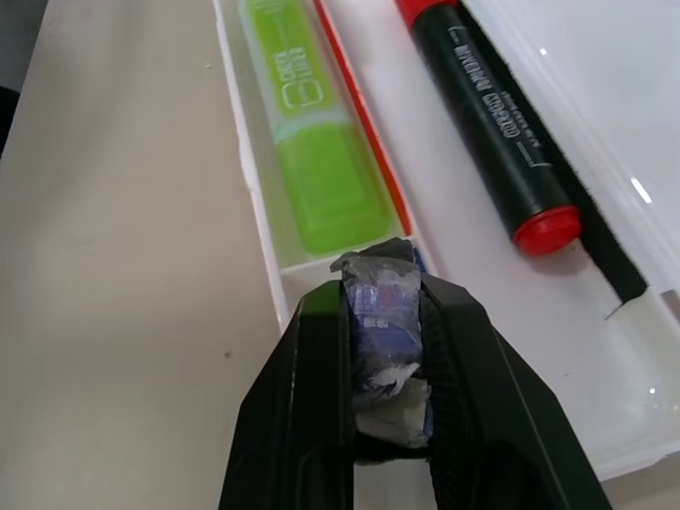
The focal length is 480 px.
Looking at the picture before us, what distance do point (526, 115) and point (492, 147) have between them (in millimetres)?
16

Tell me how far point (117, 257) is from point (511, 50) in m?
0.15

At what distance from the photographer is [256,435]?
0.06 m

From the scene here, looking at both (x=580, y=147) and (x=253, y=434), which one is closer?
(x=253, y=434)

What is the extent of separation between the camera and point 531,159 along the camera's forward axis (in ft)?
0.44

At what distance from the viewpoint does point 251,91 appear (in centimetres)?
17.3

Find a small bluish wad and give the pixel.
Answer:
(385, 312)

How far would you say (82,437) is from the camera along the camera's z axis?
0.12 meters

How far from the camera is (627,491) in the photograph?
106 millimetres

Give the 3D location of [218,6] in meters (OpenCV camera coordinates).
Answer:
(-0.049, -0.101, 0.192)

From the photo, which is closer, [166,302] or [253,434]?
[253,434]

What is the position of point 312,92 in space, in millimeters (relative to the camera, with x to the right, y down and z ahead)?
(-9, -52, 150)

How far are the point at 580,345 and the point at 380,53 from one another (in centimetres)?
12.7

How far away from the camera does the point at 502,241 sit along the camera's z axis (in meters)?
0.14

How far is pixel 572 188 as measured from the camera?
132 mm

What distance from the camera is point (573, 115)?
15.1cm

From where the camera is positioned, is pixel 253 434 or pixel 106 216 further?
pixel 106 216

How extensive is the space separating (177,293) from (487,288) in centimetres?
9.0
